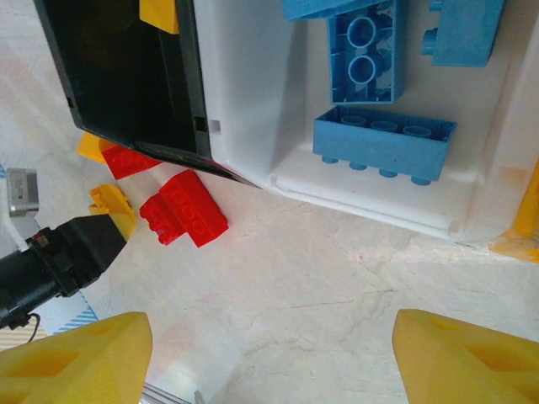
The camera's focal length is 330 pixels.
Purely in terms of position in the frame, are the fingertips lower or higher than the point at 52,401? Higher.
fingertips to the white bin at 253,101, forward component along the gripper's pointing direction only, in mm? Roughly 100 mm.
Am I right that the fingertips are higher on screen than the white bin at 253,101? No.
